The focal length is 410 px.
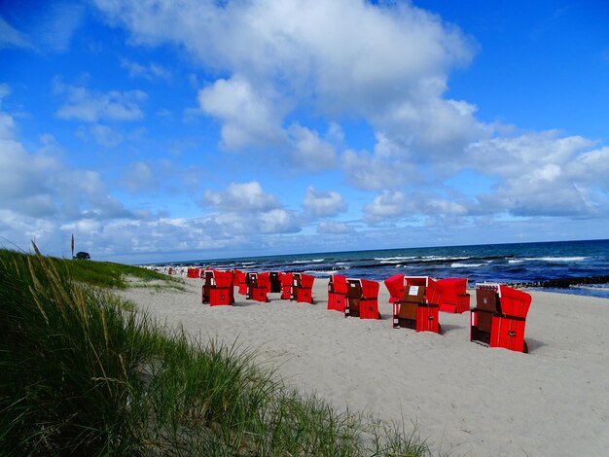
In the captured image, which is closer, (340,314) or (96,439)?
(96,439)

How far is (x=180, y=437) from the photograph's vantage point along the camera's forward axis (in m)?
2.55

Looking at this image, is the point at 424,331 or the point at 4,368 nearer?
the point at 4,368

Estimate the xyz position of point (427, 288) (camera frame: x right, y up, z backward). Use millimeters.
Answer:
(2804, -1363, -9336)

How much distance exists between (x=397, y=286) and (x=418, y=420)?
6.35 metres

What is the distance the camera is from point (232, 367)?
11.3 feet

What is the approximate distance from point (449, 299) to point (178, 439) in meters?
11.2

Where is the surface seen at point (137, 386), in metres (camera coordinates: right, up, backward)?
(-1.05, -1.00, -2.59)

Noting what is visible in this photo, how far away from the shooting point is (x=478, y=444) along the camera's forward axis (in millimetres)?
3830

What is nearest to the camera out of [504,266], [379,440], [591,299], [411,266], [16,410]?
[16,410]

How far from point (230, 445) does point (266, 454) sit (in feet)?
0.80

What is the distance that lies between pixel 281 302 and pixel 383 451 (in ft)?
39.5

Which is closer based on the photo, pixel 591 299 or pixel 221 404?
pixel 221 404

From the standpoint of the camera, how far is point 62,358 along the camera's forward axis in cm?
226

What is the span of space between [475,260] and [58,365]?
213ft

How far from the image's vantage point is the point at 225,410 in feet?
9.53

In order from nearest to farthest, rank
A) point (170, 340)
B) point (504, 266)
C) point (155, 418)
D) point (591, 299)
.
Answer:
point (155, 418) → point (170, 340) → point (591, 299) → point (504, 266)

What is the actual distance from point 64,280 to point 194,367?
118cm

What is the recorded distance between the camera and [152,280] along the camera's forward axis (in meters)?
21.3

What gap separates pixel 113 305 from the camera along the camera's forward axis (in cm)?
338

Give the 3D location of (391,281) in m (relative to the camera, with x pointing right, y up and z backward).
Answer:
(2.29, -1.39, -10.76)

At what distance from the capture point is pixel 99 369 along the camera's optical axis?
7.62 feet

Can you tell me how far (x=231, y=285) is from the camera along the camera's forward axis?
46.8ft
